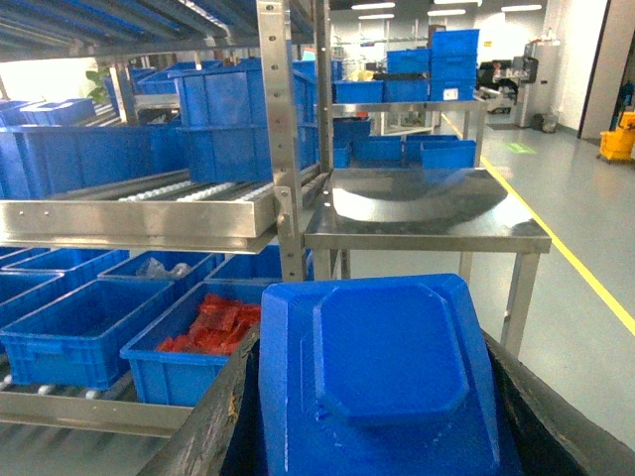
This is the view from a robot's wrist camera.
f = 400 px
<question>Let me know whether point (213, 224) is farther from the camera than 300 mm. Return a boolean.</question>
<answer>true</answer>
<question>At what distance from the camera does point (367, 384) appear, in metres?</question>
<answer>0.064 m</answer>
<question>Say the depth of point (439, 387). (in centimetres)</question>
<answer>6.4 cm</answer>
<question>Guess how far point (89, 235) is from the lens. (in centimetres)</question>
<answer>80.8 cm</answer>
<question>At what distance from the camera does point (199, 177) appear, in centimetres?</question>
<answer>124.6 cm</answer>
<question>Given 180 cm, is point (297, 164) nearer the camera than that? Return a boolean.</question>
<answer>true</answer>
